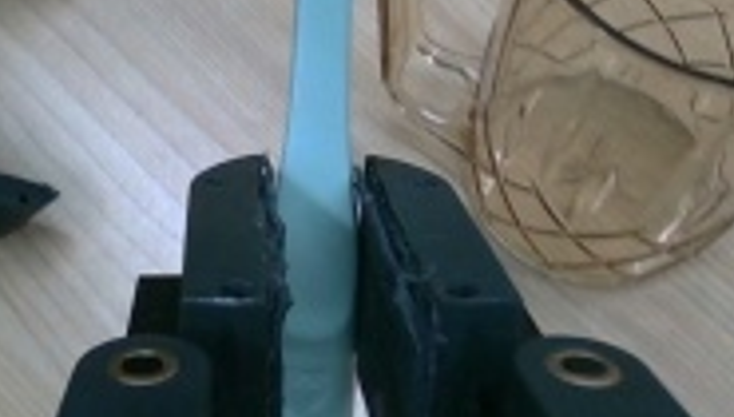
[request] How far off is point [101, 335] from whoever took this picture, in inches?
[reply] 8.9 inches
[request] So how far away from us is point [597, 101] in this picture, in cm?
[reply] 16.3 centimetres
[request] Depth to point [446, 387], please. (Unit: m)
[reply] 0.077 metres
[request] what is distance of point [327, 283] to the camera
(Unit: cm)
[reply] 9.8 centimetres
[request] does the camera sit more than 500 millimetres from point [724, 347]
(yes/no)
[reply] no
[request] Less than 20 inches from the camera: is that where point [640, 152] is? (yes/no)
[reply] yes
